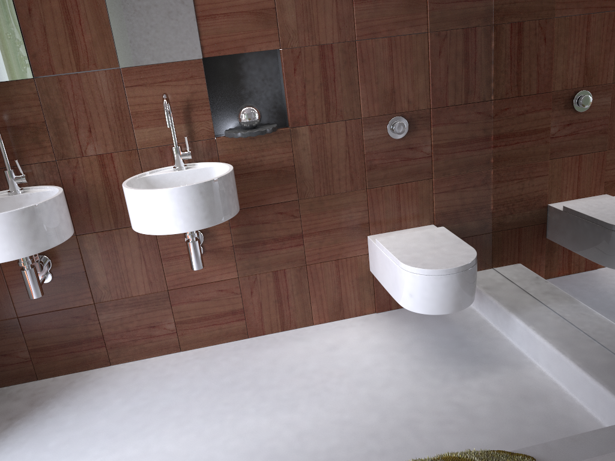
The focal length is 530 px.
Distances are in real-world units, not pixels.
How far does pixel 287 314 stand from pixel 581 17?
1.67 metres

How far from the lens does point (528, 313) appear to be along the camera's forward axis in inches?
87.6

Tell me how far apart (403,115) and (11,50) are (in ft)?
5.14

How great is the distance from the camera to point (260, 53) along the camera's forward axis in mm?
2253

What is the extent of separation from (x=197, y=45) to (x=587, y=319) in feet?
5.98

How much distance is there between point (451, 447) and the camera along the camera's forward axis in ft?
5.68

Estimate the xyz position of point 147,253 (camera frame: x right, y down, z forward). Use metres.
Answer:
(-0.69, 0.10, 2.30)

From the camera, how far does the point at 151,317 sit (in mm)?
2392

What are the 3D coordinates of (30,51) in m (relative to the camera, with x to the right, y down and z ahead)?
(-1.03, -0.66, 1.98)

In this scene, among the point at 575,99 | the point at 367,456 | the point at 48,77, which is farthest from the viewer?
the point at 48,77

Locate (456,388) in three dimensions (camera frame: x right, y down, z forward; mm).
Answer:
(560, 597, 2008)

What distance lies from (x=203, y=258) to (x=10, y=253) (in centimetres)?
78

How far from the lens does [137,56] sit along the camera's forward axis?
2.05 meters

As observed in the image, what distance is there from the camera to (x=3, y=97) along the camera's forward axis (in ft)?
6.58

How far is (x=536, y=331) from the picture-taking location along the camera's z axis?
2088mm

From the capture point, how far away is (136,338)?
2407 millimetres

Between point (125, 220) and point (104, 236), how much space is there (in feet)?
0.37

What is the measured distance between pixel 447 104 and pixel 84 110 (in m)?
1.51

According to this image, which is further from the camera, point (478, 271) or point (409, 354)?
point (478, 271)

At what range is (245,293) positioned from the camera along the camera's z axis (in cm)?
245

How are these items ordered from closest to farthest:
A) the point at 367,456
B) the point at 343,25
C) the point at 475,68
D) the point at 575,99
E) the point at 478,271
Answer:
the point at 367,456 → the point at 575,99 → the point at 343,25 → the point at 475,68 → the point at 478,271

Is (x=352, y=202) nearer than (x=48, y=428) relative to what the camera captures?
No
